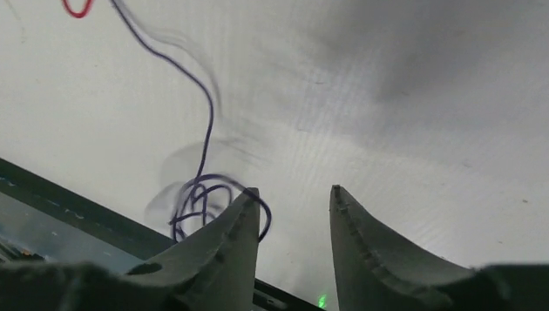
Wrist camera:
Prompt: the depth at the point at 417,111 in centimeters?
Response: 14.1

Prompt: Could you check if the point at 169,14 is closer to the camera than 10 cm?
Response: No

Prompt: Quick one: depth of the point at 287,161 in centimeters?
Response: 20.0

Prompt: Tell me the distance between the camera and the point at 399,58. [centimeters]
Response: 12.8

Prompt: Answer this for the image: the point at 484,91 closer to the camera than the point at 372,310?
Response: No

Prompt: How far from the point at 372,310 is the point at 169,14 in centimeters?
Response: 13.7

